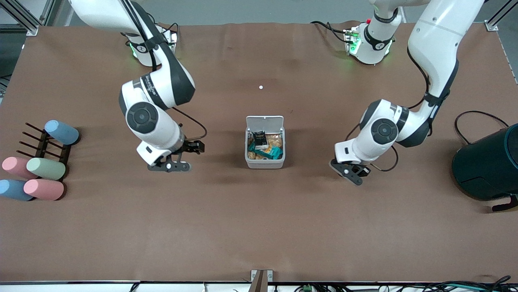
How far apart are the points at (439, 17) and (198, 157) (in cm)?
91.7
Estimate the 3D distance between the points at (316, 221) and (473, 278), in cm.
57.4
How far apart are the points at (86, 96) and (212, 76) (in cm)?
59.7
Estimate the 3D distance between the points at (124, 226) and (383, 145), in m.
0.974
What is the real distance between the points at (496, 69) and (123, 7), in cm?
157.7
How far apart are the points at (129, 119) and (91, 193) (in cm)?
69.5
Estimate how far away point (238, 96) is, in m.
1.234
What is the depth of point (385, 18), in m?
1.049
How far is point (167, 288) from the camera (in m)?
0.969
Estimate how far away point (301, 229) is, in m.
1.021
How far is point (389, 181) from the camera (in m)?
1.083
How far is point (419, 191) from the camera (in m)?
1.065
